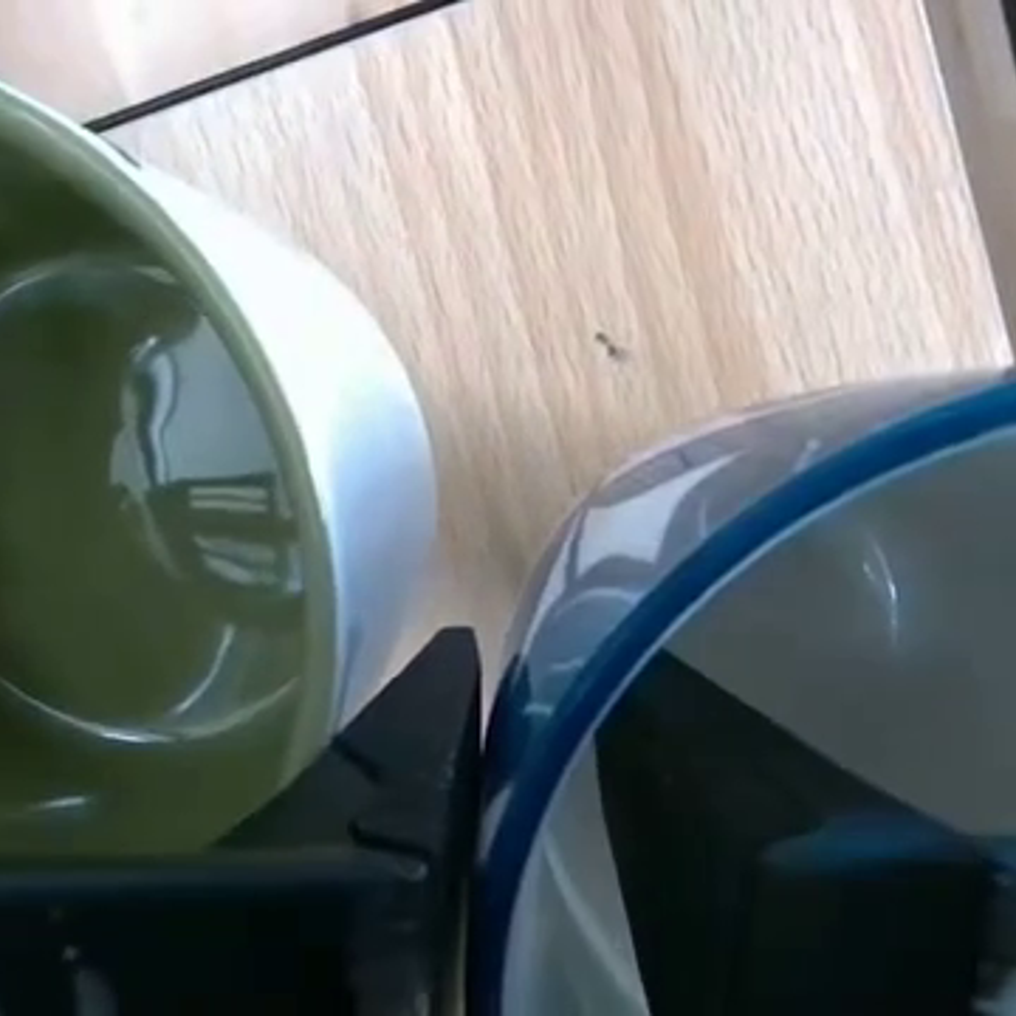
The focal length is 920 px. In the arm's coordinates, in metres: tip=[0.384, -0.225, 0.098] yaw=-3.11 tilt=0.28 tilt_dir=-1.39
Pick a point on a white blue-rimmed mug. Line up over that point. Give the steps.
White blue-rimmed mug: pixel (989, 574)
Where the gripper would land: (540, 664)
Offset right in the picture ≈ 0.058 m
Offset up in the picture ≈ 0.009 m
Picture right, in the arm's axes = (cos(yaw), sin(yaw)) = (cos(-3.11), sin(-3.11)) = (-1.000, -0.032)
Picture up, in the arm's axes = (-sin(yaw), cos(yaw)) = (0.032, -1.000)
Move = offset right * picture right + offset up * picture up = 0.058 * (-1.000, -0.032) + 0.009 * (0.032, -1.000) = (-0.058, -0.011) m
New position = tip + move = (0.384, -0.225) + (-0.058, -0.011) = (0.326, -0.236) m
Length of the move = sqrt((-0.058)^2 + (-0.011)^2) = 0.059 m
Already lined up (within 0.02 m)? 0.059 >= 0.02, so no
